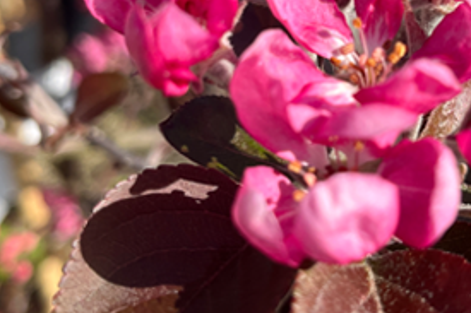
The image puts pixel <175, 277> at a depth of sixteen centimetres.
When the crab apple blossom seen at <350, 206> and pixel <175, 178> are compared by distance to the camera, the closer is the crab apple blossom seen at <350, 206>.
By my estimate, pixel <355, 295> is fifteen centimetres from the camera.
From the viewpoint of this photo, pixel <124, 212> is sixteen centimetres away.
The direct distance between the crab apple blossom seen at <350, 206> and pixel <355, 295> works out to two centimetres.
